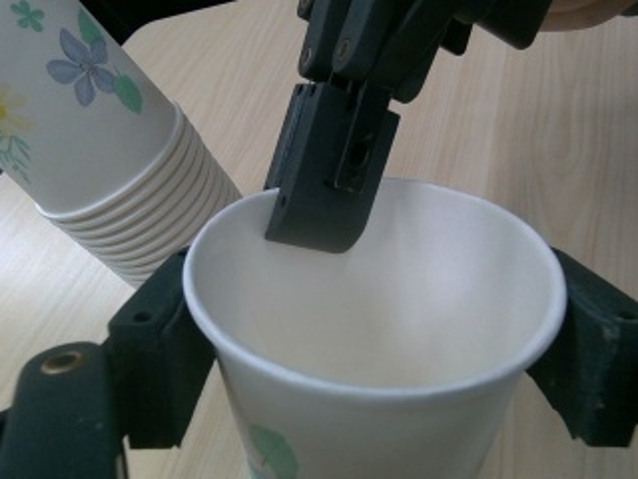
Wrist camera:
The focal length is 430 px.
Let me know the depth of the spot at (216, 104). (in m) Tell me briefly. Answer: About 0.388 m from the camera.
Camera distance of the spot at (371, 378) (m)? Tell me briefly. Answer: The spot at (371, 378) sits about 0.128 m away.
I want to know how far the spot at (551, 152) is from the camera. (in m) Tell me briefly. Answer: Somewhere near 0.230 m.
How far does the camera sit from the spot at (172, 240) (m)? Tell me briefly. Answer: 0.185 m from the camera.
